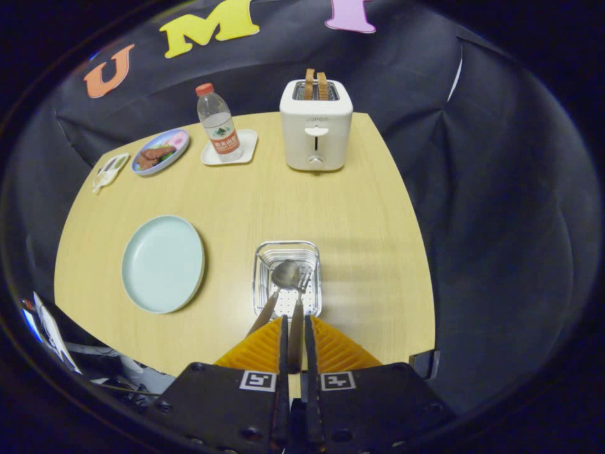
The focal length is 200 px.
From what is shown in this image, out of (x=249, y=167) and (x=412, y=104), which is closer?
(x=249, y=167)

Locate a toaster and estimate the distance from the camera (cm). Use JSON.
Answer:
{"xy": [316, 129], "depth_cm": 28.5}

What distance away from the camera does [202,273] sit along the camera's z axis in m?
0.297

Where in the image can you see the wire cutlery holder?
[290, 304]

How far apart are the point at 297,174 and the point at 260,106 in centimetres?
44.5

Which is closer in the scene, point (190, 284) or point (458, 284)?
point (190, 284)

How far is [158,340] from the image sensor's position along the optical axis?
0.238 metres

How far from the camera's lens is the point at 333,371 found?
71 millimetres

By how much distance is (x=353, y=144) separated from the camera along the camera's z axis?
0.455 m

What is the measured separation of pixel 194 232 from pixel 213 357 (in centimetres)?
24.9

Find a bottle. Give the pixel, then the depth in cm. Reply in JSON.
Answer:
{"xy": [219, 126], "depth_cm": 32.9}

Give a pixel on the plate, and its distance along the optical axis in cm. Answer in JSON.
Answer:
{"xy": [162, 263], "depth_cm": 31.5}

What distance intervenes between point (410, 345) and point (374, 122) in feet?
2.658

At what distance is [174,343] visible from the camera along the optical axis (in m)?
0.241

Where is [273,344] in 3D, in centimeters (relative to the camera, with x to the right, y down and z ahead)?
(-1.6, 7.6, 9.6)

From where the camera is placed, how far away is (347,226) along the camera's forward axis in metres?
0.355

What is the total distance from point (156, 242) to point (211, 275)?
157mm

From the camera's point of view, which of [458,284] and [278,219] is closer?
[278,219]

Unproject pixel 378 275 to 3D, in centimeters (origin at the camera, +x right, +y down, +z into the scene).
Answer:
(12.6, 9.2, 31.1)

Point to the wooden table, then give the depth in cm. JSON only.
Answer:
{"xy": [333, 208], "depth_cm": 37.3}

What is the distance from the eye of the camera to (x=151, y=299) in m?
0.275

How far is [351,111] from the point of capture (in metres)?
0.266
